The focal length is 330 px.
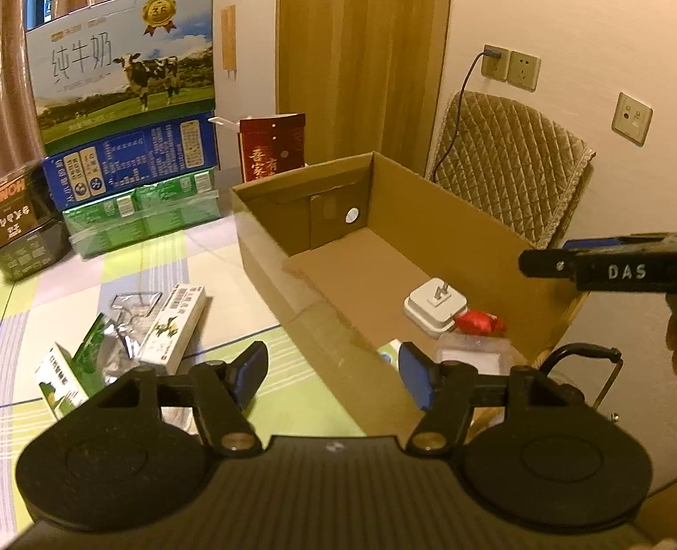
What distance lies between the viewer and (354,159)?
418 mm

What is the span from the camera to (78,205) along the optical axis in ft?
1.230

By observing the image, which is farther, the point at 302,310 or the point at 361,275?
the point at 361,275

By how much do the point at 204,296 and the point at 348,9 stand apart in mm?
674

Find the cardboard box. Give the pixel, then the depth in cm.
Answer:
[271,252], 28.6 cm

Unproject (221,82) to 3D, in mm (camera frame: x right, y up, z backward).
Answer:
(-435, 717, -1003)

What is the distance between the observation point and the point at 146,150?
39.0cm

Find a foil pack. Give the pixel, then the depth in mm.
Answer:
(116, 353), 271 mm

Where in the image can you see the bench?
[43,306]

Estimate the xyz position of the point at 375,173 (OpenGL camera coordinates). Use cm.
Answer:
(5.3, 14.5, -44.8)

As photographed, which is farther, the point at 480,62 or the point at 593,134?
the point at 480,62

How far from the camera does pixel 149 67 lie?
0.311 m

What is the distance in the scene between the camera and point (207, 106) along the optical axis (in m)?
0.394

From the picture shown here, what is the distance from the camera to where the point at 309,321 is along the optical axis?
0.271m

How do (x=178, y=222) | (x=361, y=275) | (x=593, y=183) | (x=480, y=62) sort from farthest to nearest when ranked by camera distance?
1. (x=480, y=62)
2. (x=593, y=183)
3. (x=178, y=222)
4. (x=361, y=275)

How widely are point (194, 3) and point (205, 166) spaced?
253 mm

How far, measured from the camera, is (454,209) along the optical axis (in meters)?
0.358

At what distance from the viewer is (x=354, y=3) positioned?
54.7 cm

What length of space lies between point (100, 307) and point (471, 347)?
1.557 ft

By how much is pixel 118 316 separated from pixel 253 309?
0.168 m
